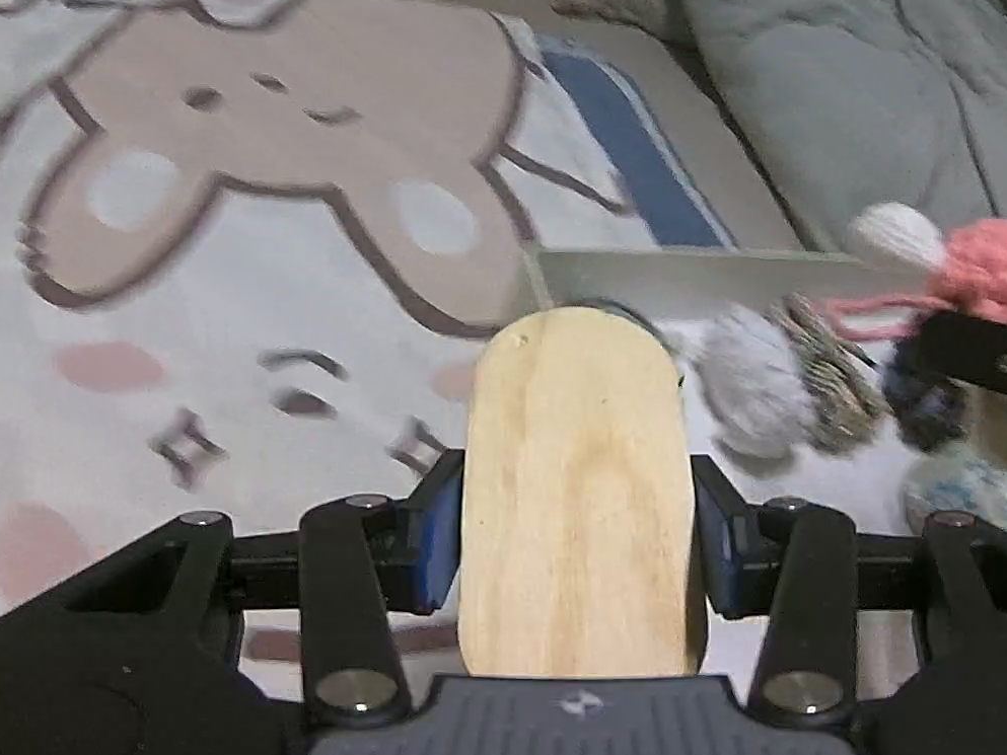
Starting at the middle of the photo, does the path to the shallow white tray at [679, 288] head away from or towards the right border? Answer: Towards.
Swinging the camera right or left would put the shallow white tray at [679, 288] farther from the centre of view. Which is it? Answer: Left.
